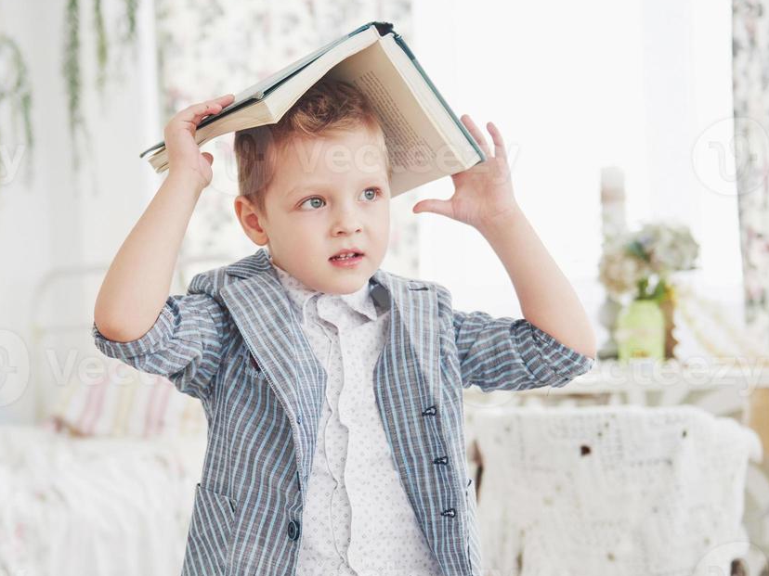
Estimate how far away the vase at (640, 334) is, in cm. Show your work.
Opposite edges: (640, 299), (640, 359)
Physical span ~ 12.7 cm
Apparent span = 359 - 299 = 60 px
Focal length ~ 1170 px
Depth = focal length * physical span / apparent span = 1170 * 12.7 / 60 = 247.7 cm
